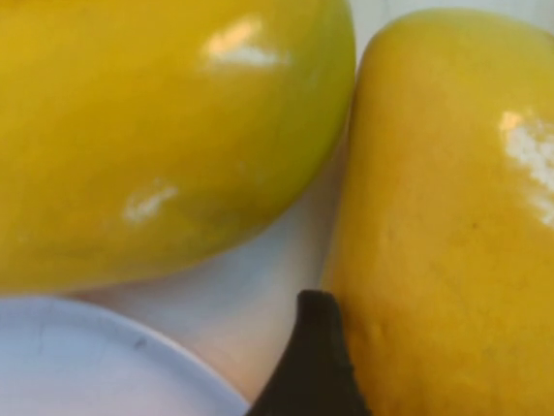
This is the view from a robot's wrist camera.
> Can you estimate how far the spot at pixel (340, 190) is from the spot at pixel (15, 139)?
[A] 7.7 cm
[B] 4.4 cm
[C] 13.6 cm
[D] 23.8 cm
A
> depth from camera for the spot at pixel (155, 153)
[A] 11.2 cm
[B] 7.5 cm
A
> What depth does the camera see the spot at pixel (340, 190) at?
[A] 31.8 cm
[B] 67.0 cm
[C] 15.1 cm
C
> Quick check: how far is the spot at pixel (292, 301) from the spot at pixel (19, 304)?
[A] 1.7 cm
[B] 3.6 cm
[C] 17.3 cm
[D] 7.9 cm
D
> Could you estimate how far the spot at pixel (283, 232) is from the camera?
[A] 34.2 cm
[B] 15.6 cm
B
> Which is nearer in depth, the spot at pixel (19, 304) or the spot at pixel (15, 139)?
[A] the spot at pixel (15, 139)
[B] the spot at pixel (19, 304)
A
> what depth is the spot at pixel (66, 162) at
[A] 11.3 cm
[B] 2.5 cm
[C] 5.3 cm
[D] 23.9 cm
A
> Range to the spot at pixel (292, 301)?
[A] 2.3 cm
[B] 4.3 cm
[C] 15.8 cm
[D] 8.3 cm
C
